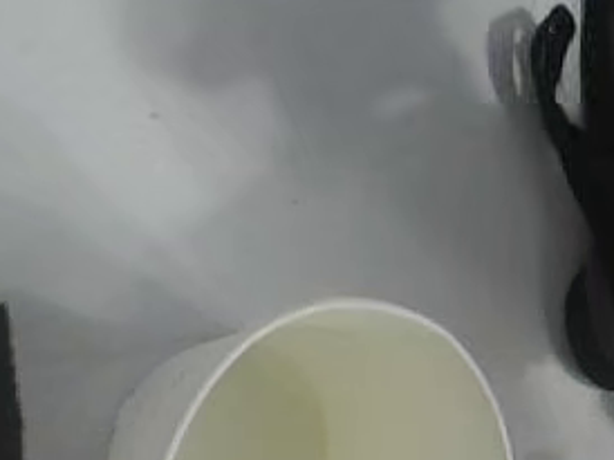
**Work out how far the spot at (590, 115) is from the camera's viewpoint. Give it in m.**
0.319 meters.

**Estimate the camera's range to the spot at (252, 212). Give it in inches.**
11.5 inches.

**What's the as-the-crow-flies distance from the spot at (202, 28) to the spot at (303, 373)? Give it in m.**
0.089 meters.

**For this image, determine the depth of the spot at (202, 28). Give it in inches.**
11.4 inches.

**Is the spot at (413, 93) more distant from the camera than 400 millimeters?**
No.

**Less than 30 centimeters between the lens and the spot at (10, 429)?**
Yes.

